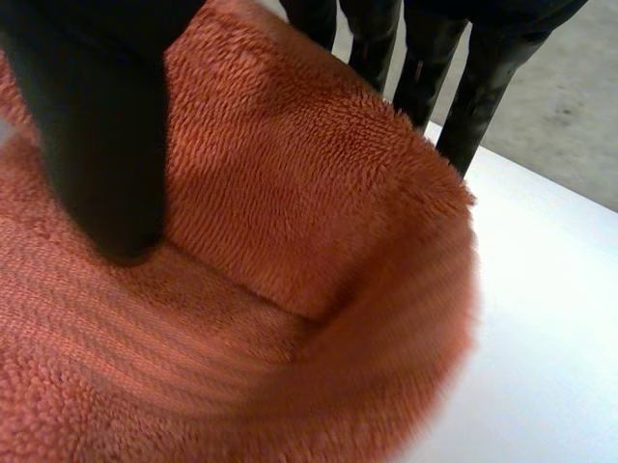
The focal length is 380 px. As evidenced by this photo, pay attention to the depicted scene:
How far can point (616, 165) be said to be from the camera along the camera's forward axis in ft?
1.427

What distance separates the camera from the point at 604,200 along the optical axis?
44.7cm

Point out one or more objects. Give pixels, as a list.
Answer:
- terry cloth (290, 194)

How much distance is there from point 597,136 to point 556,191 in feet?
0.260

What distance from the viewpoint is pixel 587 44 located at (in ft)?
1.381

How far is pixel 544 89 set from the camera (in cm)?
45.6

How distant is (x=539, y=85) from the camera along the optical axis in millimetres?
458

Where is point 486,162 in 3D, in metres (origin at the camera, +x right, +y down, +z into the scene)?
(0.214, -0.078, 0.450)

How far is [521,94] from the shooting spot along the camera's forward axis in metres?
0.472

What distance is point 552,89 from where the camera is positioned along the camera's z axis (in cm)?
45.1

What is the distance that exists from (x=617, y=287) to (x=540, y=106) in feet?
0.944

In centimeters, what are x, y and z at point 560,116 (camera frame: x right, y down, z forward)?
(30.7, -13.5, 45.4)

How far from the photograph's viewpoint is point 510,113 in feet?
1.591

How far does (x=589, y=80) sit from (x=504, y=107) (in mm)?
89
